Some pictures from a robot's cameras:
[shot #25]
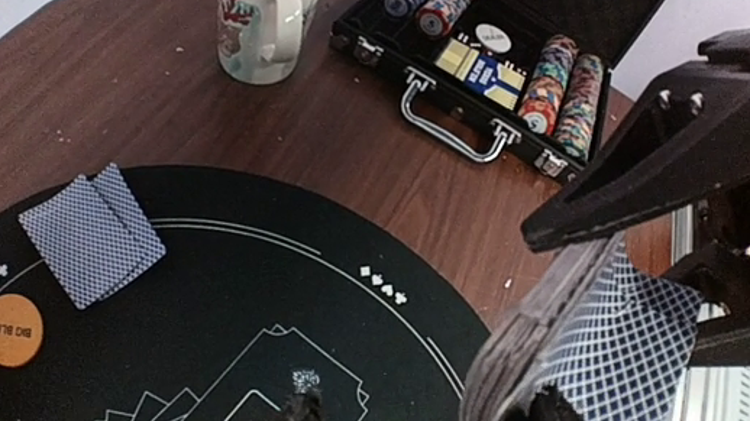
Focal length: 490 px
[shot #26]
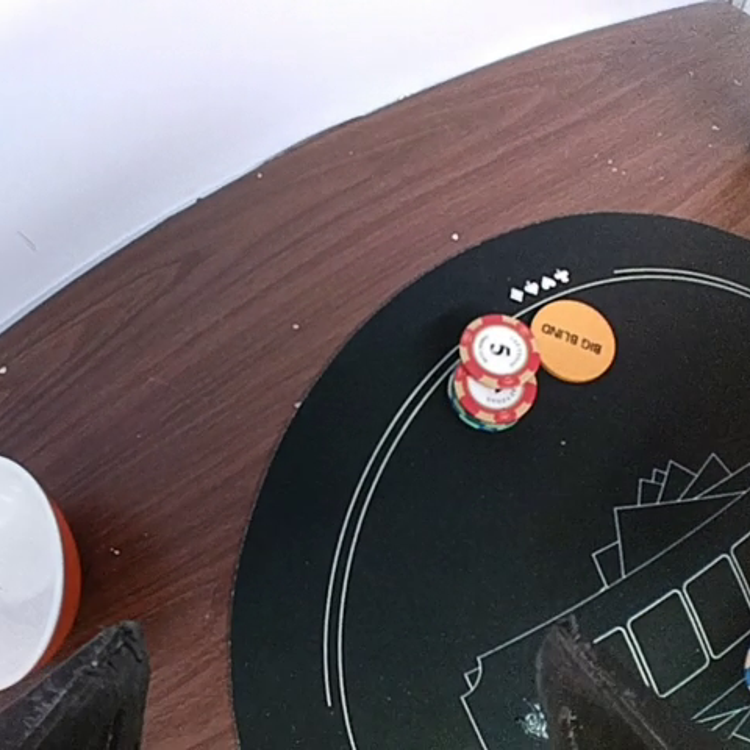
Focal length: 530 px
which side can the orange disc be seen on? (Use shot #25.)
left
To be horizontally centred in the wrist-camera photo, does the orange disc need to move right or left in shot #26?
left
